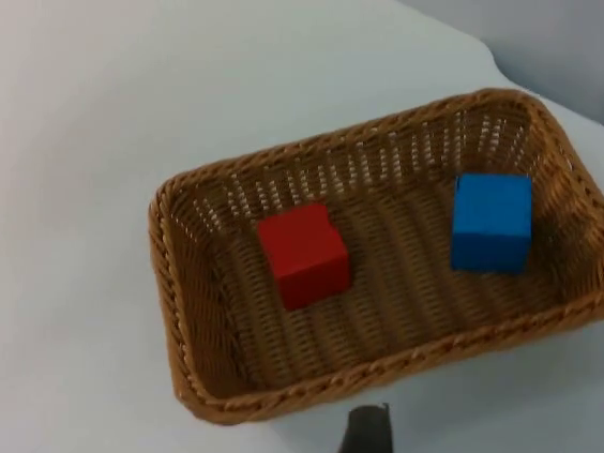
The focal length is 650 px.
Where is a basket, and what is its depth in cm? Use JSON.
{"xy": [248, 359], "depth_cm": 44.6}
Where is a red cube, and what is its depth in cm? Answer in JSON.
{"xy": [305, 251], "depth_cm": 42.6}
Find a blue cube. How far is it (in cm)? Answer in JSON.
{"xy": [491, 216], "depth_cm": 42.9}
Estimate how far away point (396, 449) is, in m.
0.420
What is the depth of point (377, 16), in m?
0.628
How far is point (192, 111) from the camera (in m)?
0.584
